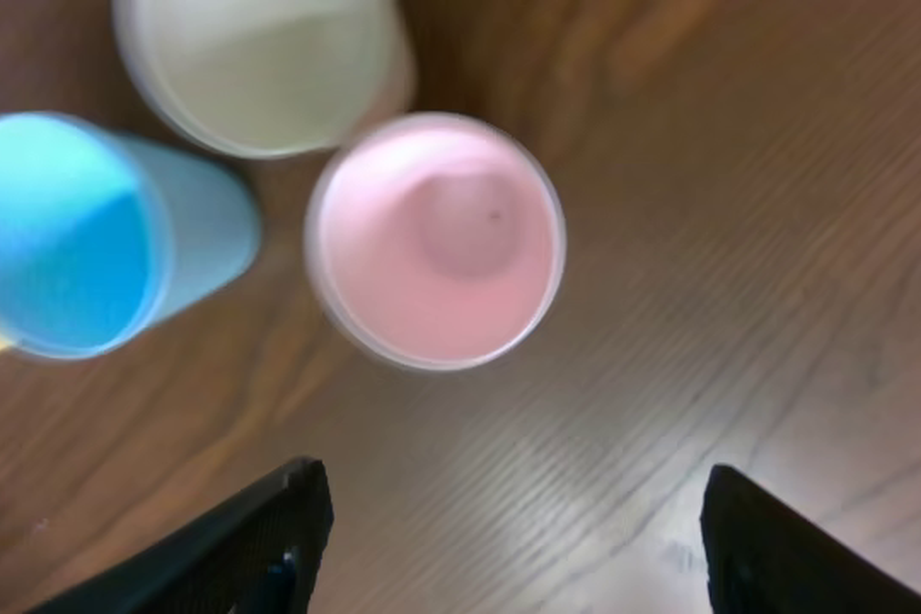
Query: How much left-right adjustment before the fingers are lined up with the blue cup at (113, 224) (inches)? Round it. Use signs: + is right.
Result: -7
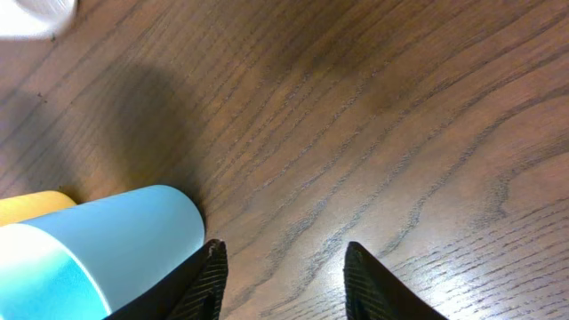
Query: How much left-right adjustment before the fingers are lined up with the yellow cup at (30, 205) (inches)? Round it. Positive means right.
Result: -7
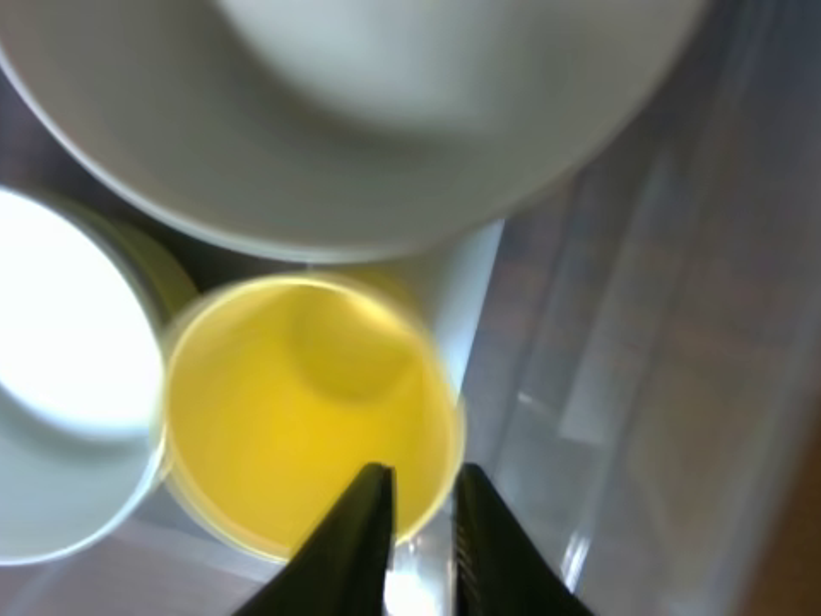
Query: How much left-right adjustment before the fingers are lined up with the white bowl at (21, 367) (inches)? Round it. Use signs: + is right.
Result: -6
